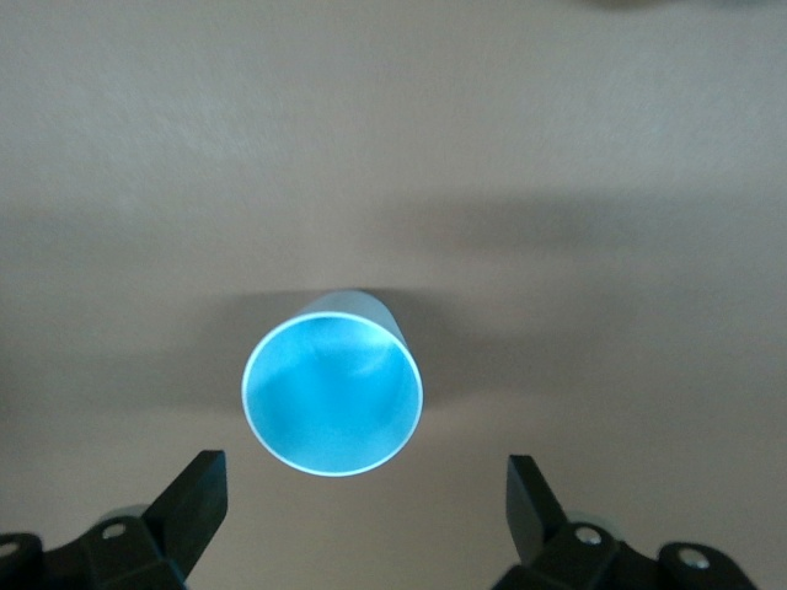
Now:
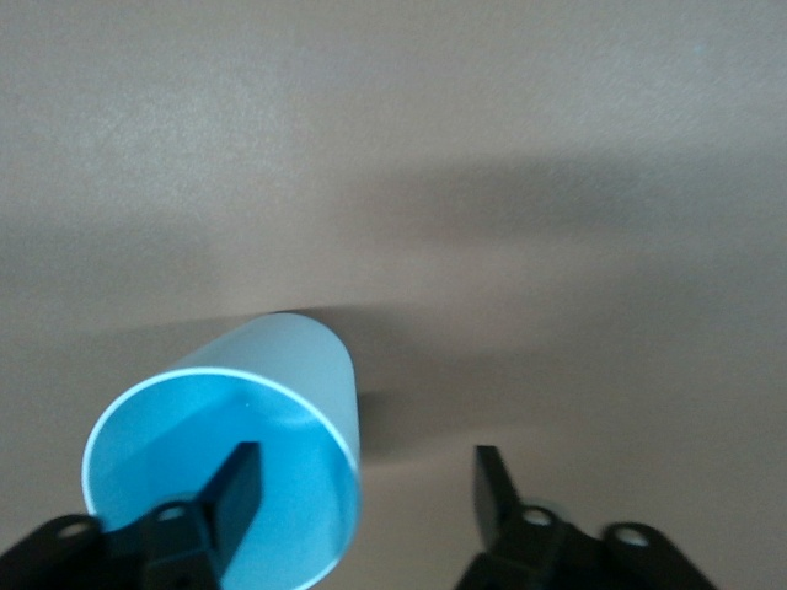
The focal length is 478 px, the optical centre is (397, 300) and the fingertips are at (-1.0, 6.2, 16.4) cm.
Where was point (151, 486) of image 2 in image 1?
[276, 407]
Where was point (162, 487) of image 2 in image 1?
[282, 408]
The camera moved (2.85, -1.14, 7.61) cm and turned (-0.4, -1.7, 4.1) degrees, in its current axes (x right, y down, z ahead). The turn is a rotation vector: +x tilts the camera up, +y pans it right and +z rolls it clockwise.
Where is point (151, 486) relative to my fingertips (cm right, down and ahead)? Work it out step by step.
In image 1: (276, 407)
Lens distortion: small
Corrected for the turn = (276, 407) rotated by (0.4, 1.7, -4.1) degrees = (299, 411)
Parallax in x = 299 - 151 = 148 px
Pixels from centre = 299 - 397 = -98 px
Depth = (focal length * move right - pixels from centre * move ahead) / parallax = (478 * 2.85 - (-98) * 7.61) / 148 = (1362.3 - (-745.78)) / 148 = 2108.08 / 148 = 14.2 cm
Right of the camera = (x - centre x) * depth / focal length = (151 - 397) * 14.2 / 478 = -7.3 cm
Down from the camera = (y - centre y) * depth / focal length = (486 - 300) * 14.2 / 478 = 5.5 cm
Offset = (right, down, depth) - fingertips = (-7.3, 5.5, 14.2) - (-1.0, 6.2, 16.4) = (-6.3, -0.7, -2.2) cm
Between the fingers? no
